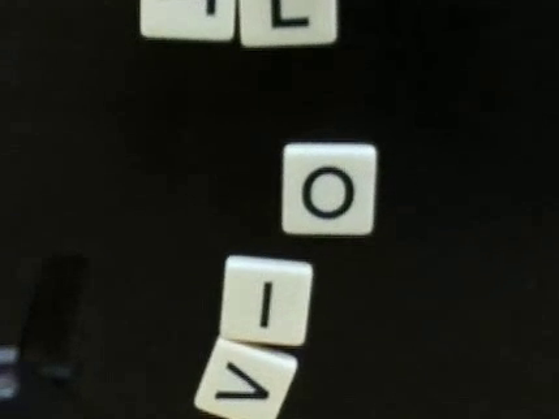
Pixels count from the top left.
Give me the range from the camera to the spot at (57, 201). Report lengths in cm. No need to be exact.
Approximately 20cm

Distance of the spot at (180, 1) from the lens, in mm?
Approximately 188mm

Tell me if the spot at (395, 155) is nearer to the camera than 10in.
Yes

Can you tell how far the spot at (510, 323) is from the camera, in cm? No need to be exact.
Approximately 22cm

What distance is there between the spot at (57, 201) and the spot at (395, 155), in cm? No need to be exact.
Approximately 7cm

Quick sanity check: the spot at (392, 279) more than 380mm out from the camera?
No

